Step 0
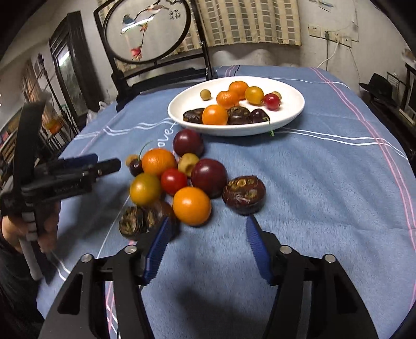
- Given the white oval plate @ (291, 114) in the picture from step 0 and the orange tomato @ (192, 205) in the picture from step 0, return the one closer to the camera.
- Pretty sure it's the orange tomato.
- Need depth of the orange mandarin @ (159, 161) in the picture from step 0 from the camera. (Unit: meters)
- 0.178 m or so.
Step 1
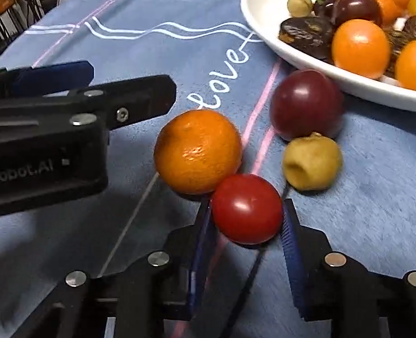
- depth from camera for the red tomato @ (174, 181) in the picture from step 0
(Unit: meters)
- It's 0.163 m away.
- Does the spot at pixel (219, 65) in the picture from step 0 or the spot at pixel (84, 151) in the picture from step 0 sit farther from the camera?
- It would be the spot at pixel (219, 65) in the picture from step 0.
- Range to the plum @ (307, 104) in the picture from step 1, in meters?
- Estimated at 0.122 m.
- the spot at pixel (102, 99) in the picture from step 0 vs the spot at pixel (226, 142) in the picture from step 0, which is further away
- That's the spot at pixel (102, 99) in the picture from step 0.
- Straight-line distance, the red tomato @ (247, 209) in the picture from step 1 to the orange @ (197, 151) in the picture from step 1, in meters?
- It comes to 0.034 m.
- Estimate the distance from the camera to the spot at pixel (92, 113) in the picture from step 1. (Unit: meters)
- About 0.081 m.
